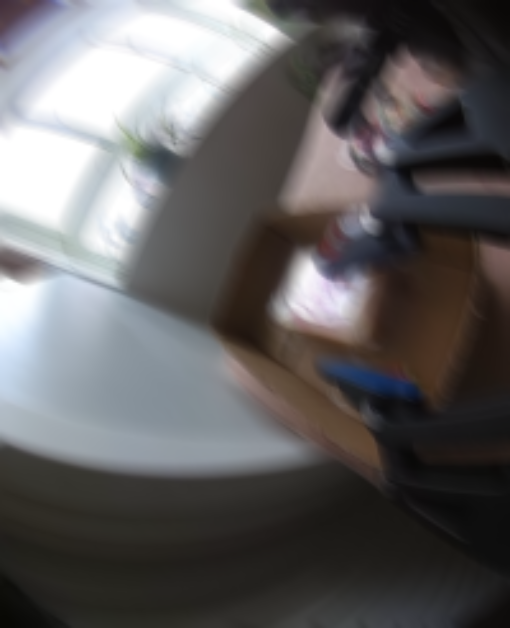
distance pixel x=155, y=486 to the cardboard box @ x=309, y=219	26.8 centimeters.
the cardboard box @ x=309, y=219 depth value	24.5 centimeters.
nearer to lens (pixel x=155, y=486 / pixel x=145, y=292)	Pixel x=155, y=486.
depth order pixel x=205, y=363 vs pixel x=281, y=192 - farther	Pixel x=281, y=192.
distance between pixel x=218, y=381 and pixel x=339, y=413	15.3 centimeters.
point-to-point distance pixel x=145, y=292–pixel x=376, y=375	71.0 centimeters.
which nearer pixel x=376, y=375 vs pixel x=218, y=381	Pixel x=376, y=375.
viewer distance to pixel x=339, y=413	18.3 centimeters.
